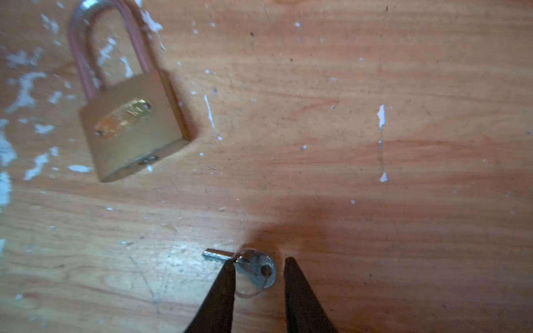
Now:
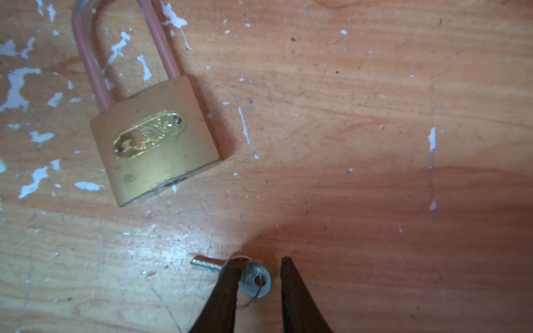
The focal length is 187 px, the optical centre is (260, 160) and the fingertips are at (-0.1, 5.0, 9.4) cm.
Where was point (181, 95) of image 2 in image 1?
[151, 86]
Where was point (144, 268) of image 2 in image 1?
[123, 238]
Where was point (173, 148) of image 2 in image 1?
[143, 130]
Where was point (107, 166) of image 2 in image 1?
[90, 147]
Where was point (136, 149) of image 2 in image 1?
[114, 131]
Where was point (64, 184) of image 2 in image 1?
[60, 167]
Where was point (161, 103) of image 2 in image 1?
[134, 92]
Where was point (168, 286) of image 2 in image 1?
[143, 254]
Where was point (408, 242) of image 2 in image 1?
[360, 213]
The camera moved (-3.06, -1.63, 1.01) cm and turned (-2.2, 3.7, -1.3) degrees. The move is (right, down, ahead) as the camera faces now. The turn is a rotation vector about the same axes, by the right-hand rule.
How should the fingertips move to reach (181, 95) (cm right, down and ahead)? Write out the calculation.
Same point in image 1: (151, 86)
Lens distortion: small
Without the rotation = (151, 86) rotated by (2.2, -3.7, 1.3) degrees = (134, 72)
Shift in x = 134 − 181 = -47 px
Pixels from centre = 134 − 260 = -126 px
Depth = (focal length × move right − pixels from centre × move ahead) / shift = (187 × (-3.06) − (-126) × 1.01) / (-47) = (-572.22 − (-127.26)) / (-47) = -444.96 / (-47) = 9.5 cm
Right of the camera ≈ -4.0 cm
Down from the camera ≈ -3.1 cm
Offset = (right, down, depth) − fingertips = (-4.0, -3.1, 9.5) − (-0.1, 5.0, 9.4) = (-3.9, -8.1, 0.1) cm
Between the fingers? no
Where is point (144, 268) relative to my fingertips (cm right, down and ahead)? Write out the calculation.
Same point in image 1: (123, 238)
Lens distortion: small
Without the rotation = (123, 238) rotated by (2.2, -3.7, 1.3) degrees = (104, 230)
Shift in x = 104 − 144 = -40 px
Pixels from centre = 104 − 260 = -156 px
Depth = (focal length × move right − pixels from centre × move ahead) / shift = (187 × (-3.06) − (-156) × 1.01) / (-40) = (-572.22 − (-157.56)) / (-40) = -414.66 / (-40) = 10.4 cm
Right of the camera ≈ -6.5 cm
Down from the camera ≈ 5.7 cm
Offset = (right, down, depth) − fingertips = (-6.5, 5.7, 10.4) − (-0.1, 5.0, 9.4) = (-6.4, 0.7, 1.0) cm
Between the fingers? no
